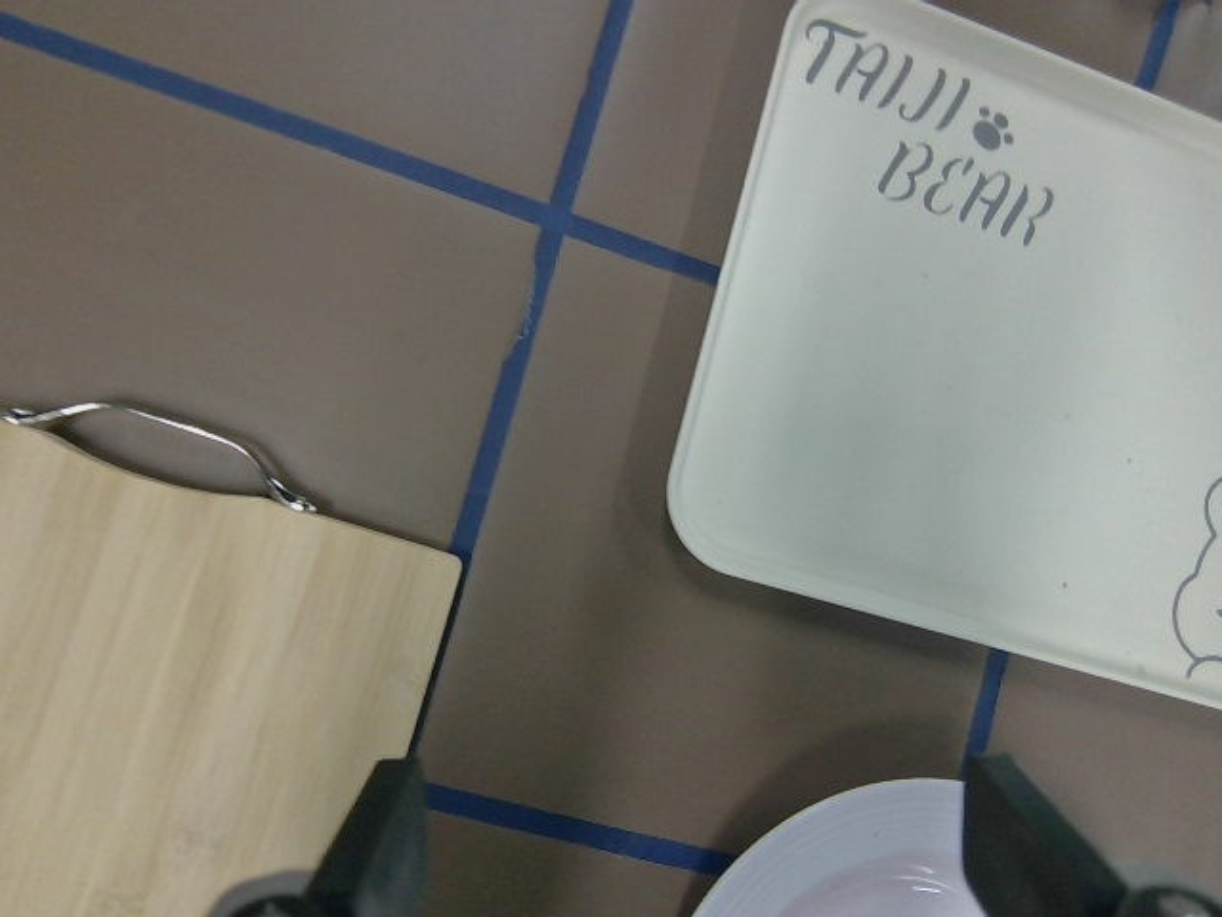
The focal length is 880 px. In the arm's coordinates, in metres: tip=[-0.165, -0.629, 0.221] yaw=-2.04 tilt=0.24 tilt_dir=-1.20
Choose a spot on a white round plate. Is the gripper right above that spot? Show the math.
White round plate: pixel (871, 851)
Where the gripper would land: (565, 633)
Error right in the image ≈ 0.125 m
Error up in the image ≈ -0.092 m
Image right, in the arm's axes = (cos(yaw), sin(yaw)) = (cos(-2.04), sin(-2.04)) = (-0.452, -0.892)
Image up, in the arm's axes = (-sin(yaw), cos(yaw)) = (0.892, -0.452)
Move = error right · image right + error up · image up = 0.125 · (-0.452, -0.892) + (-0.092) · (0.892, -0.452) = (-0.139, -0.070) m
New position = tip + move = (-0.165, -0.629) + (-0.139, -0.070) = (-0.304, -0.699) m
Length of the move = √((-0.139)² + (-0.070)²) = 0.156 m
Lined up (within 0.02 m)? 0.156 ≥ 0.02, so no
